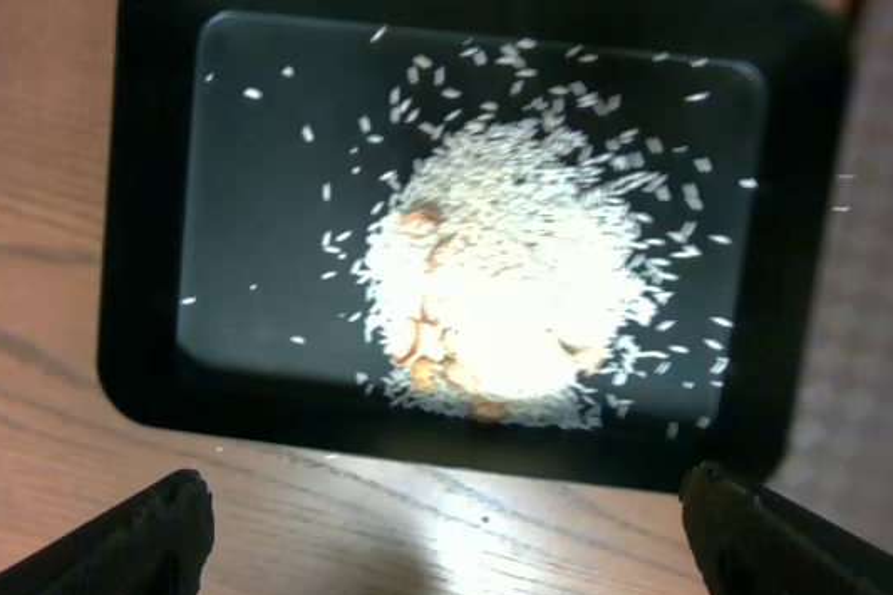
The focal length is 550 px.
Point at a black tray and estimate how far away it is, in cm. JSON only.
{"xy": [220, 217], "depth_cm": 24.6}
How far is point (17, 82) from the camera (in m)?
0.250
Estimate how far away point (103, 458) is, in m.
0.261
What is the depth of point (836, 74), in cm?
19.8
